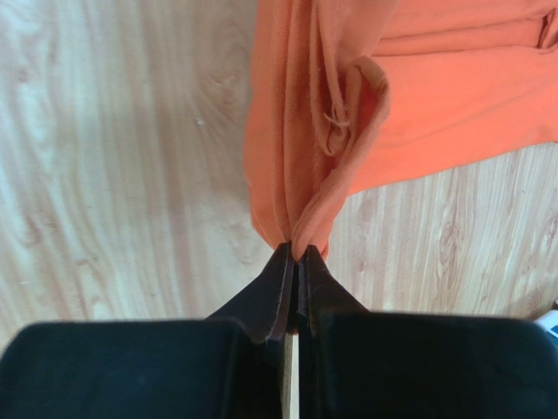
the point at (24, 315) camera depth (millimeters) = 195
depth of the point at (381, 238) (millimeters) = 300
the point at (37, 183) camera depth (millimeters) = 176
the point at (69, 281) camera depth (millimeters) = 199
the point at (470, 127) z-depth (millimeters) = 289
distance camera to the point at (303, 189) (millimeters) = 144
